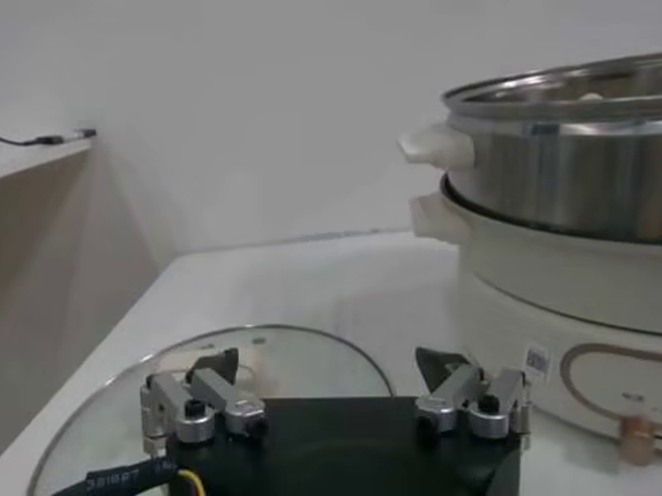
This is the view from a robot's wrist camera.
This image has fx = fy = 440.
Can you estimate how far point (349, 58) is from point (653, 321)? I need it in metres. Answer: Approximately 0.498 metres
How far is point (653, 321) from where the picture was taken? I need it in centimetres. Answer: Approximately 25.2 centimetres
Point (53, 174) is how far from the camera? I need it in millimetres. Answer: Approximately 689 millimetres
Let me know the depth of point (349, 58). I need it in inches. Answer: Approximately 24.3 inches
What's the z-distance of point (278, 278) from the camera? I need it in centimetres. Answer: Approximately 59.8 centimetres
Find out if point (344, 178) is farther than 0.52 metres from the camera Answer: Yes
